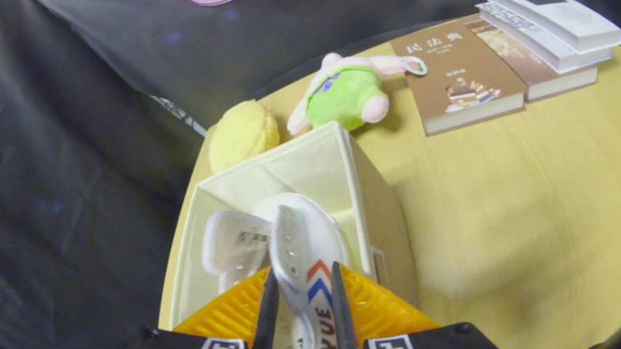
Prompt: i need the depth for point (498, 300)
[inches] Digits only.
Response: 7.8

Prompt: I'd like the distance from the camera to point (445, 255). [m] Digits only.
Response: 0.263

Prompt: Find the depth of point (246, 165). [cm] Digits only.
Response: 25.6

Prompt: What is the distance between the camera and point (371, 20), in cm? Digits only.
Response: 60.2

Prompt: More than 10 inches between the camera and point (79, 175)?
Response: yes

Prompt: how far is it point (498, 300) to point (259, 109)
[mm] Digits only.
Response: 555

